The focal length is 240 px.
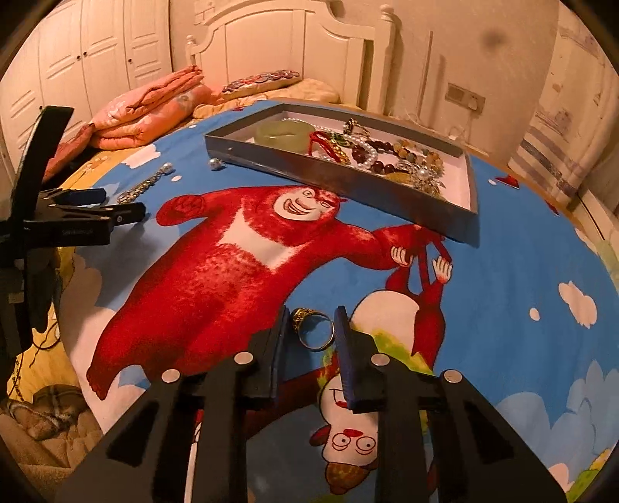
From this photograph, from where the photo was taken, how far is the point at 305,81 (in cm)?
91.1

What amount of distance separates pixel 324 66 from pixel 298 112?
904 mm

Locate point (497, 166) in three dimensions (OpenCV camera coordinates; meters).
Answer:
(0.330, -0.158, 0.305)

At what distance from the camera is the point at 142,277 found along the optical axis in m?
0.143

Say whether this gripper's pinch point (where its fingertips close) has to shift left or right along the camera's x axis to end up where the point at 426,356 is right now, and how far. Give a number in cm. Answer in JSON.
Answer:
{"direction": "right", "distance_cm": 6.4}

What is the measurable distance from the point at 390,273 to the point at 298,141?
187 millimetres

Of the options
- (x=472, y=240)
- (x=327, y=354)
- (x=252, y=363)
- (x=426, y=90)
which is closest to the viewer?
(x=252, y=363)

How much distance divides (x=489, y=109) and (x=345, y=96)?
2.242 feet

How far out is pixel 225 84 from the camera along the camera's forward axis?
1.265 metres

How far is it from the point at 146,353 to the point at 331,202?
0.179 meters

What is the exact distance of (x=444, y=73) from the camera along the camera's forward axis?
0.664 metres

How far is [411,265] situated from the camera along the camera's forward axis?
0.158 m

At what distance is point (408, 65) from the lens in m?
0.729

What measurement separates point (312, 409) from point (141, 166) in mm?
353

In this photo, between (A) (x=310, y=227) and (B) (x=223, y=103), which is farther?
(B) (x=223, y=103)

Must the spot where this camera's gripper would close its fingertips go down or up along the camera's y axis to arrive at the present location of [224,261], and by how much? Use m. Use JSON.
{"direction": "up", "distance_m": 0.033}

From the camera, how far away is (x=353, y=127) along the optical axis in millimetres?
278

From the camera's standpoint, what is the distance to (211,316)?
128 mm

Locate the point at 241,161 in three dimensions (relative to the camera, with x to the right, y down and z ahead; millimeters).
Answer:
(-74, -101, 234)

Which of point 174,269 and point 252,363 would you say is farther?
point 174,269

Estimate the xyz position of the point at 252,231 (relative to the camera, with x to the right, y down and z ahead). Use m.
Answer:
(-0.043, -0.018, 0.174)

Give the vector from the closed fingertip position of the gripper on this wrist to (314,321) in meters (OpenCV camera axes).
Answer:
(0.001, 0.000, 0.000)

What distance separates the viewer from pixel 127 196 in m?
0.206

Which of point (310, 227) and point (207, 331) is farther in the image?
point (310, 227)

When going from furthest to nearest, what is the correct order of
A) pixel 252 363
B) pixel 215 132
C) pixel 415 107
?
pixel 415 107 → pixel 215 132 → pixel 252 363

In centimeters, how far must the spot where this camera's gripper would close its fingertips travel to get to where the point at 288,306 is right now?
1.7

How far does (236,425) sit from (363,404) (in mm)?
39
